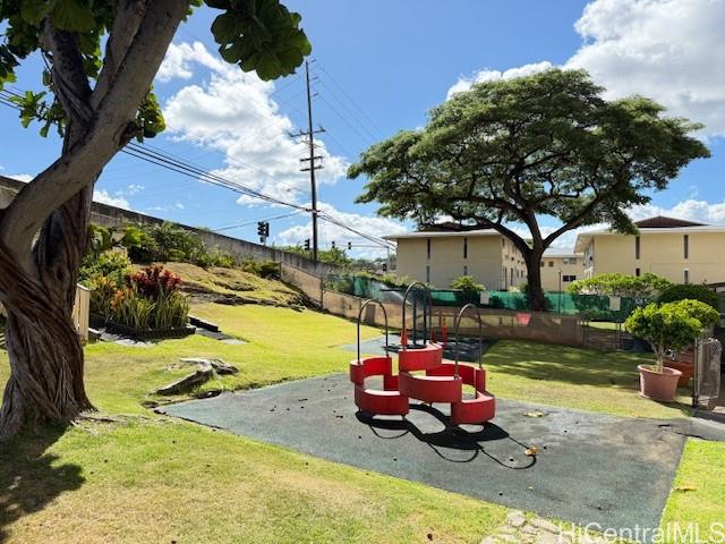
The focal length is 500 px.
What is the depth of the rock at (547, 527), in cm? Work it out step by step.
Opposite edges: (532, 520), (559, 532)
Real span ≈ 20.0 cm
Span in pixels = sqrt((559 - 532)^2 + (532 - 520)^2) = 30 px
Depth = focal length * real span / span in pixels = 500 * 20.0 / 30 = 333.3 cm
